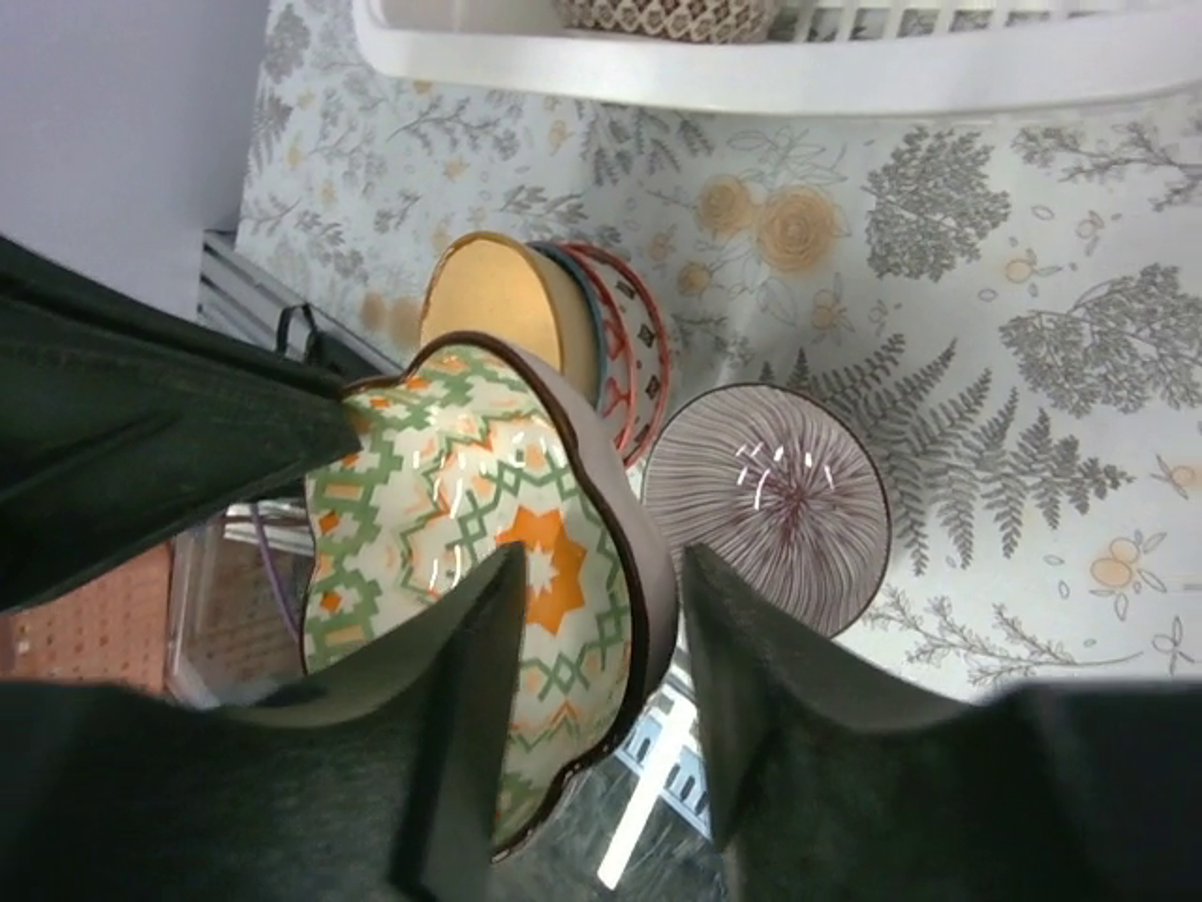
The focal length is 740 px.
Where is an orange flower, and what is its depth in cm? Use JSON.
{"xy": [724, 205], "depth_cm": 36.4}
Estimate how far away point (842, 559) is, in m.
0.324
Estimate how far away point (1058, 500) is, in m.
0.289
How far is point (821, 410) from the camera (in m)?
0.282
